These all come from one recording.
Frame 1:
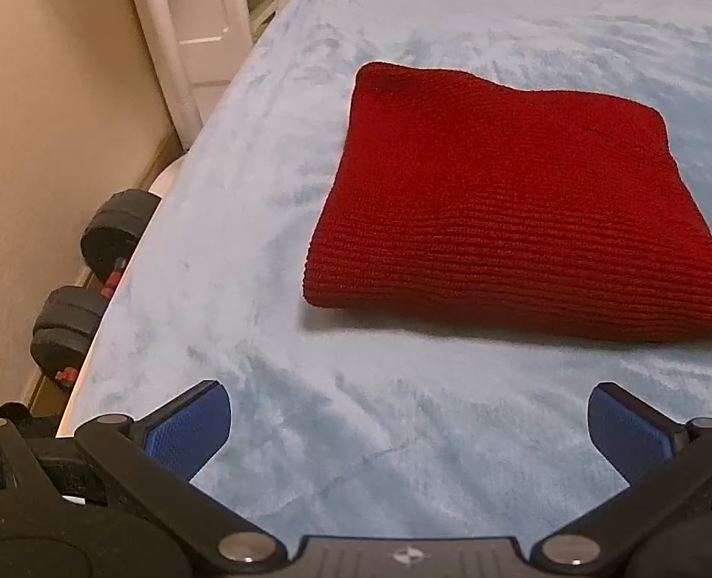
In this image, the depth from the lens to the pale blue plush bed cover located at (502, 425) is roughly 31.5cm.
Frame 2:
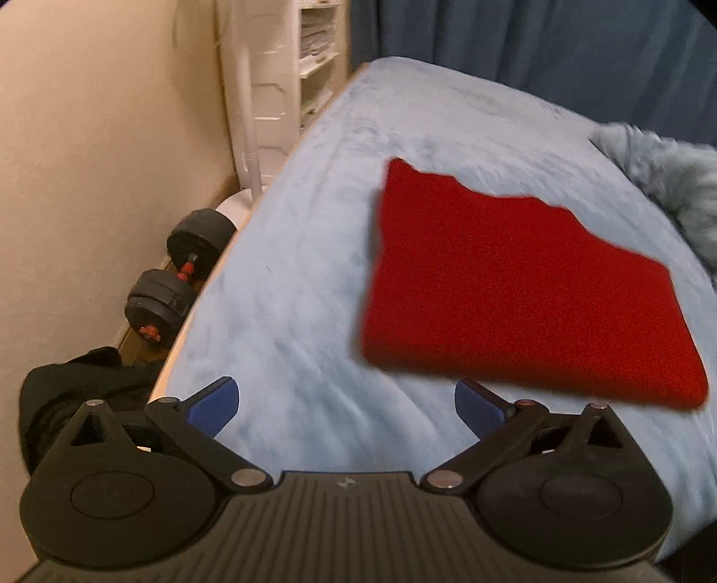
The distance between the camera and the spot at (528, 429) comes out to 7.6cm.
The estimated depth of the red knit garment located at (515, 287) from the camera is 31.7cm.
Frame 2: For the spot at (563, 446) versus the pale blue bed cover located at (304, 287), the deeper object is the pale blue bed cover located at (304, 287).
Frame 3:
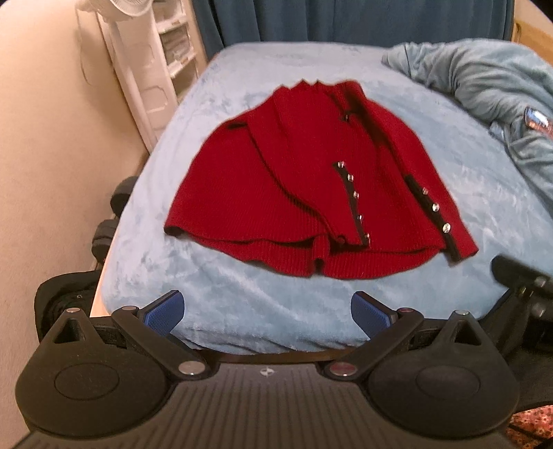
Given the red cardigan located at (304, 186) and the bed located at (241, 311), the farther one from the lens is the red cardigan.
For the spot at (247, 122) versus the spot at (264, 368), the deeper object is the spot at (247, 122).
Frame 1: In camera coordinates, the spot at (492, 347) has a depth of 34.9cm.
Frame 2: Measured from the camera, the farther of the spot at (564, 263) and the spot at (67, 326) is the spot at (67, 326).
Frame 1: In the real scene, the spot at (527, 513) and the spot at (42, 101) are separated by 95.6cm, point to point.
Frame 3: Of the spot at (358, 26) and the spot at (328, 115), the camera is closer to the spot at (328, 115).
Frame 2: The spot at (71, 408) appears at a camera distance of 29.6cm.
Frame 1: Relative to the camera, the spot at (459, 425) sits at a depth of 31.8cm.
